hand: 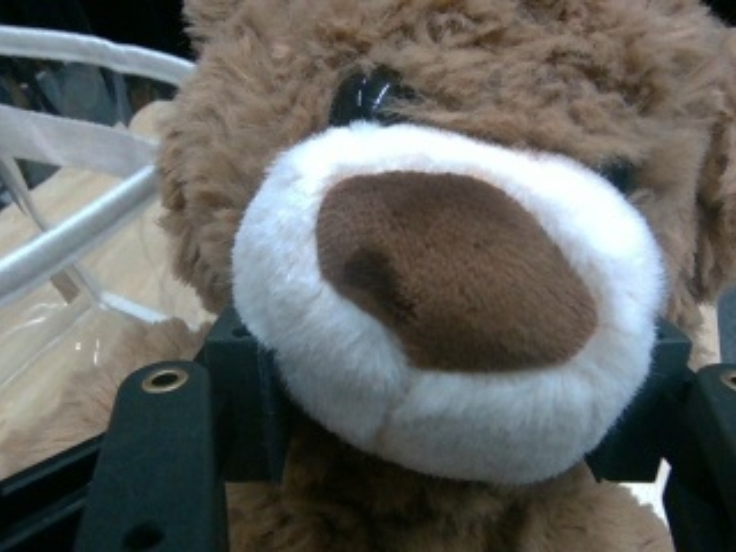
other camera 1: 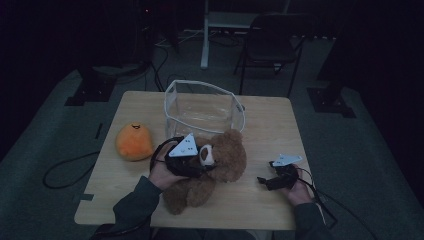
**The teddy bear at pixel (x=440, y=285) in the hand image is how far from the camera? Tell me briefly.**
About 0.063 meters from the camera.

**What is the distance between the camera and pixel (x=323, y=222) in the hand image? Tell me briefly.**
I'd say 0.068 meters.

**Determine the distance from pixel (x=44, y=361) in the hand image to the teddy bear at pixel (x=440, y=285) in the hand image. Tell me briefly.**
~0.370 meters

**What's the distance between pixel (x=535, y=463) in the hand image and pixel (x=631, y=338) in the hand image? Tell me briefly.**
Close to 0.021 meters.

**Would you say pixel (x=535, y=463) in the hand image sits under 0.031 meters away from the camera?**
No

